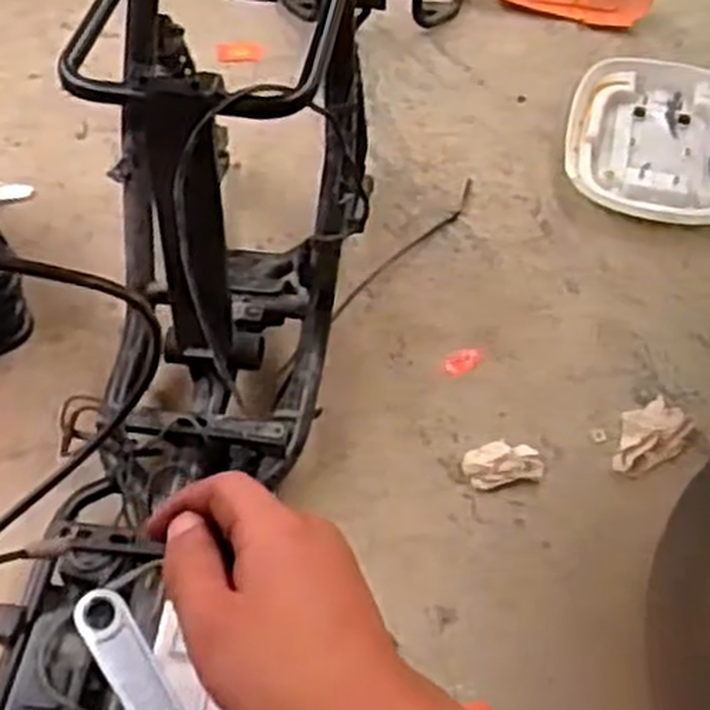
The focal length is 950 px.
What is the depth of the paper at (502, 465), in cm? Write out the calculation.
Edges: (461, 473), (542, 456)
Physical size ≈ 9.1 cm
Apparent size = √((542 - 461)² + (473 - 456)²) = 83 px
Distance from the camera = focal length × physical size / apparent size = 950 × 9.1 / 83 = 104.2 cm
